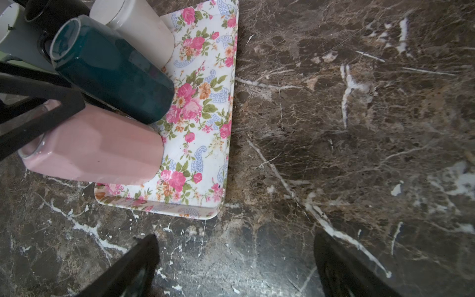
Assuming the camera doesn't move, which way should the white mug at x=129, y=16 be pushed sideways so it sits in the horizontal centre of the image? Answer: right
For the white mug at x=129, y=16, the stationary target, which direction must the black mug at x=47, y=13 be moved horizontally in the image? Answer: right
For the tray at x=185, y=191 to end up at the black mug at x=47, y=13, does it shift right or left? Answer: left
Benchmarked against the black mug at x=47, y=13, is the teal mug at x=94, y=59 farther or closer from the viewer's standpoint? Answer: closer
The teal mug at x=94, y=59 left of the jaws? Reply YES or NO. Answer: YES
